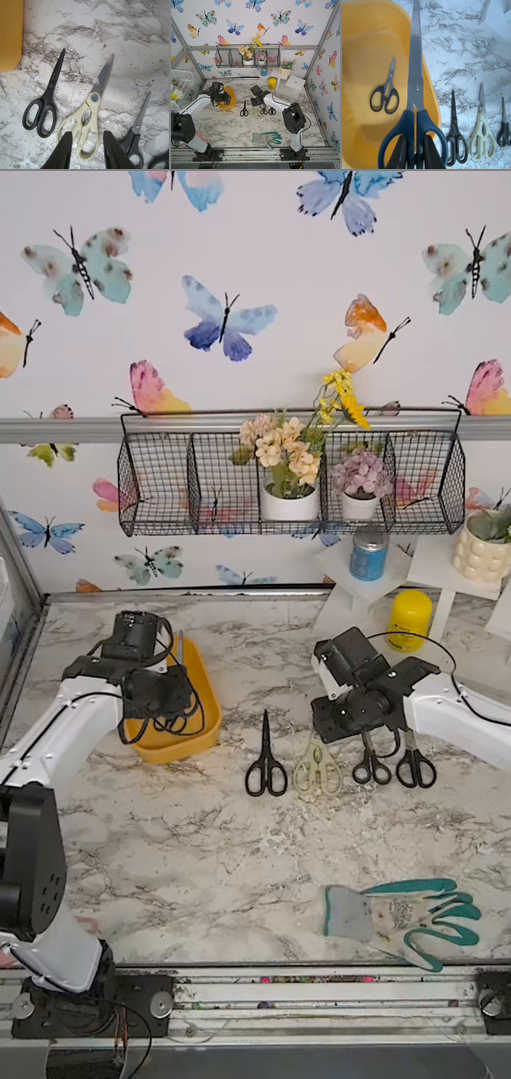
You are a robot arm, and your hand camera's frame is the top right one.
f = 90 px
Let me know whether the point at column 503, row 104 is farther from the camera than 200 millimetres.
Yes

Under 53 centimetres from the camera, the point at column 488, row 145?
Yes

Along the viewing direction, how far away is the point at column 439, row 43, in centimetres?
It's about 26.1 centimetres away.

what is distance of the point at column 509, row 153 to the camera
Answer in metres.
About 0.324 metres from the camera.

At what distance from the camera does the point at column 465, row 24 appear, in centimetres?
Roughly 29.9 centimetres.

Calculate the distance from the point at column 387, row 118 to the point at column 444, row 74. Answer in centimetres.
I get 17.4 centimetres.

